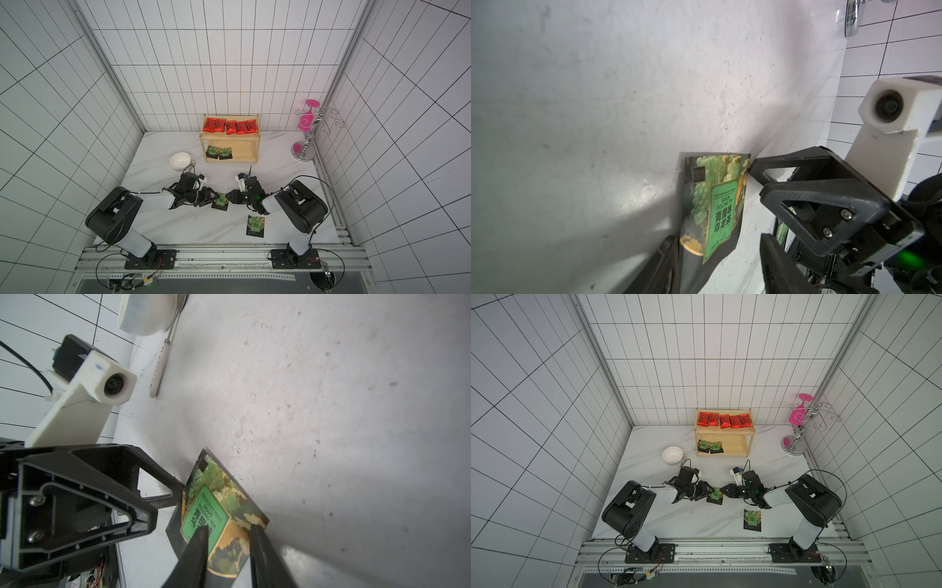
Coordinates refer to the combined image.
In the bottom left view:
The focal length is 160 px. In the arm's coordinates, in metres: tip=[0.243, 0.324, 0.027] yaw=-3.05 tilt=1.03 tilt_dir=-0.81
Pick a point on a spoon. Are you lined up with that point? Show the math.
Spoon: pixel (159, 368)
Where the gripper would land if lowered vertically: (243, 532)
Offset right in the picture ~ -0.156 m
Offset up in the picture ~ 0.194 m
Picture right, in the arm's axes = (cos(yaw), sin(yaw)) = (cos(-3.05), sin(-3.05)) = (-0.996, -0.091)
Picture up, in the arm's axes = (-sin(yaw), cos(yaw)) = (0.091, -0.996)
Move = offset right * picture right + offset up * picture up = -0.156 * (-0.996, -0.091) + 0.194 * (0.091, -0.996) = (0.173, -0.179) m
Target = tip + move = (0.243, 0.324) + (0.173, -0.179) = (0.416, 0.145) m
Distance to move = sqrt(0.173**2 + (-0.179)**2) = 0.249 m
Lined up (within 0.02 m)? 0.249 >= 0.02, so no
